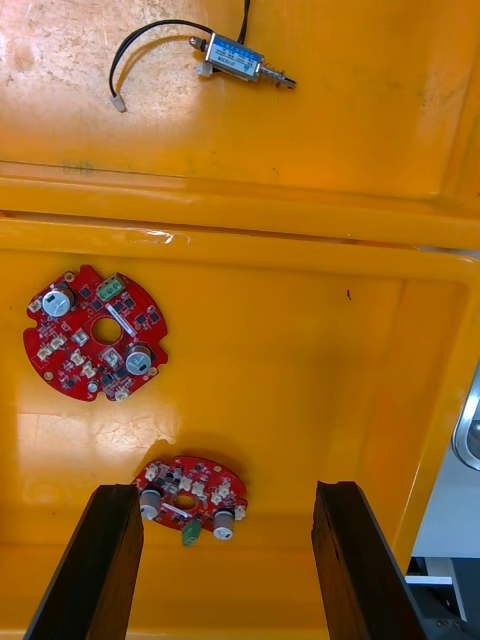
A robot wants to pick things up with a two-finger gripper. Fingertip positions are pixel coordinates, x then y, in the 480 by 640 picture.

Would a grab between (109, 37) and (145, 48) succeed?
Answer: Yes

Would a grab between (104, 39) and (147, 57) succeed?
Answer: Yes

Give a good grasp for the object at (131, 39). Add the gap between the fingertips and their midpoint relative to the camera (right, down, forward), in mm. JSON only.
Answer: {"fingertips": [[100, 50], [141, 71]], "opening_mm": 24, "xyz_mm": [-61, -139, 217]}

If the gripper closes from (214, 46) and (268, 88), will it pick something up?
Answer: No

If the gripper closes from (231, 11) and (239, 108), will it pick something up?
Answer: Yes

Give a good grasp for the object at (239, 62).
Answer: [[230, 101], [254, 32]]

